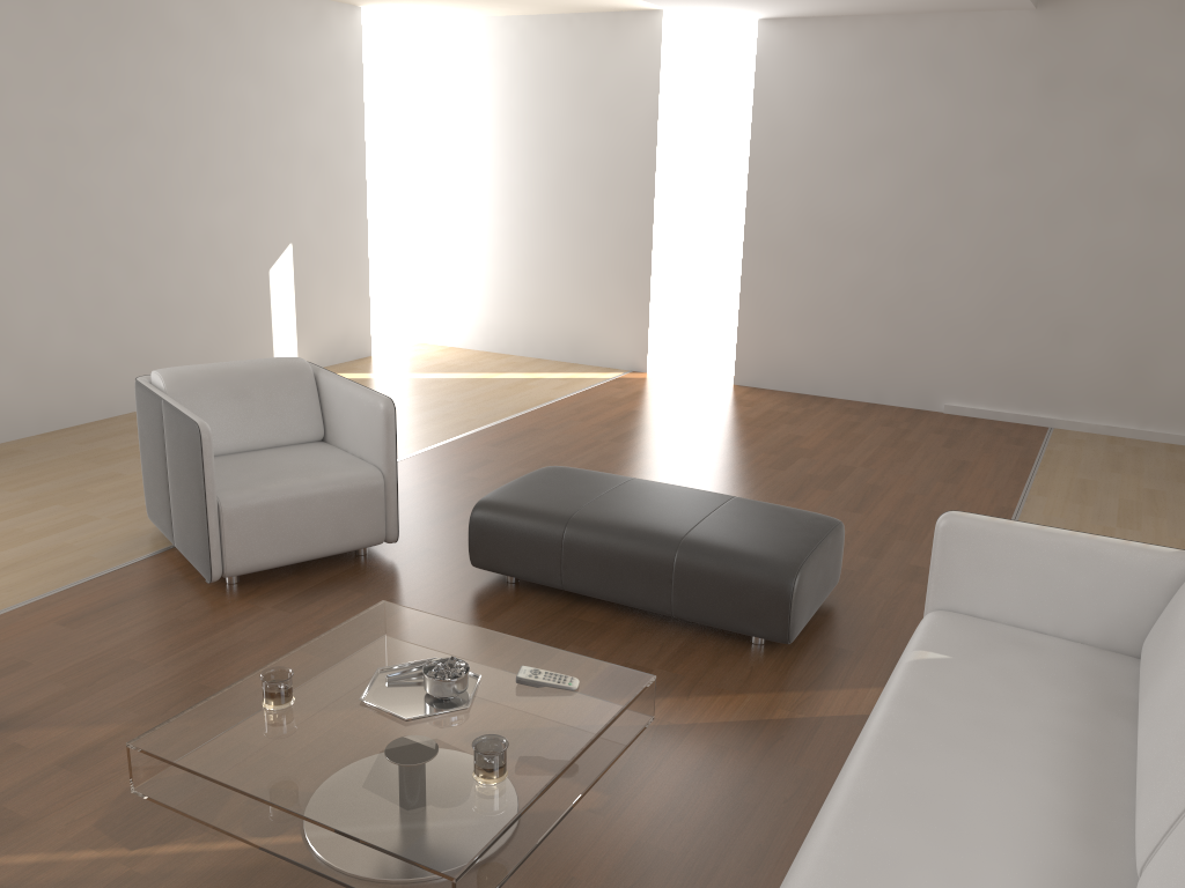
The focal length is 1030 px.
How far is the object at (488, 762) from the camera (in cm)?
221.7
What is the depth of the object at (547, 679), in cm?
261.3
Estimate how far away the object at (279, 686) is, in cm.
248.1
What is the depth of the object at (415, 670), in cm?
262.3
